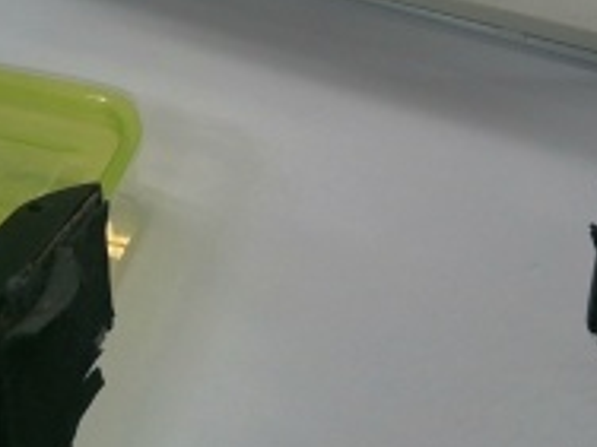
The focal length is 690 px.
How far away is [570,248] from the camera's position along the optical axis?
225 millimetres

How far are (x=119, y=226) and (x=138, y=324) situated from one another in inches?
1.73

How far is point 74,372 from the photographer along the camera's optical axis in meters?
0.082

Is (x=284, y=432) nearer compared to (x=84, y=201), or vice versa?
(x=84, y=201)

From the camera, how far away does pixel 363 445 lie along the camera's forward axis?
207mm

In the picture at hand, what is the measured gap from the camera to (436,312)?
0.223 metres

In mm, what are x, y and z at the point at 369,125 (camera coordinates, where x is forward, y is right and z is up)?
(267, 28, 38)

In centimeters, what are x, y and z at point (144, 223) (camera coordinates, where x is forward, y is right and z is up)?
(26.6, -5.9, 0.0)

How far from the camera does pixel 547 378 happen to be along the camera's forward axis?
0.675ft

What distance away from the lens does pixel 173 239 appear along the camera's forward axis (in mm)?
259

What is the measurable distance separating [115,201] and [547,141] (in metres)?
0.166

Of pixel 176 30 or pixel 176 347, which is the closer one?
pixel 176 347

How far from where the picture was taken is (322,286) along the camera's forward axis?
0.237 metres

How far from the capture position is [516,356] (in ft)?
0.693

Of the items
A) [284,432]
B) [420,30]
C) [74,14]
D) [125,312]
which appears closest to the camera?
[284,432]

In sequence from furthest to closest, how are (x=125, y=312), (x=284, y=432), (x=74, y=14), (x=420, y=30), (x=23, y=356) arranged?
1. (x=74, y=14)
2. (x=420, y=30)
3. (x=125, y=312)
4. (x=284, y=432)
5. (x=23, y=356)

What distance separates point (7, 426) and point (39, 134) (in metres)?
0.247

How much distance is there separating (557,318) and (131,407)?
0.453 ft

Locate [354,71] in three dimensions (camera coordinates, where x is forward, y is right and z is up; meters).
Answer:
(0.283, 0.023, 0.063)

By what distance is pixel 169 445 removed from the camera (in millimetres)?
219

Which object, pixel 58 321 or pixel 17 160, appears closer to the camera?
pixel 58 321

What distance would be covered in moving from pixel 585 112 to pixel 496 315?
0.284 ft
